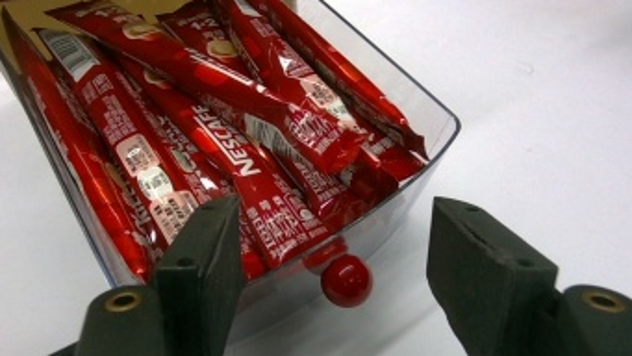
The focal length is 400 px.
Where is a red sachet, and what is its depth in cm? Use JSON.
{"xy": [252, 110], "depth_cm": 13.4}
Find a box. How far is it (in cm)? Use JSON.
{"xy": [291, 277], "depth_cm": 12.5}
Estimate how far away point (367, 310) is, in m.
0.159
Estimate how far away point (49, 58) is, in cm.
16.6
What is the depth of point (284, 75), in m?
0.161
